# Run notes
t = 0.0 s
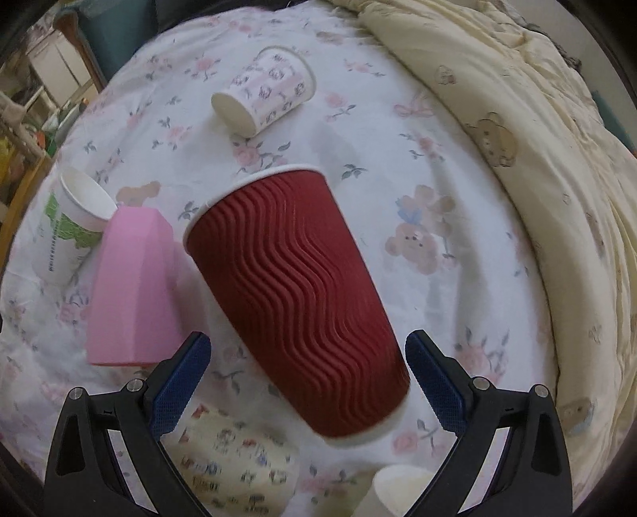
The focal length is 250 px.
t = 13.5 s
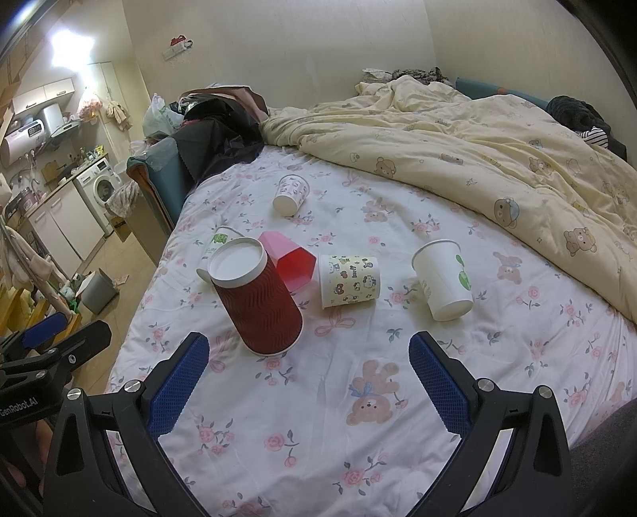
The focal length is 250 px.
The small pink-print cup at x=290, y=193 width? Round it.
approx. 6 cm
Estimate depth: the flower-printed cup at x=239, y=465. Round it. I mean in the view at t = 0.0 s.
approx. 8 cm
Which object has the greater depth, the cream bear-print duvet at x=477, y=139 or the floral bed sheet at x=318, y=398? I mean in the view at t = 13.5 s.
the cream bear-print duvet
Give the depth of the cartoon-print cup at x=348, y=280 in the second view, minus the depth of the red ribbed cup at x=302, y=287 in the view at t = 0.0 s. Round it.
18 cm
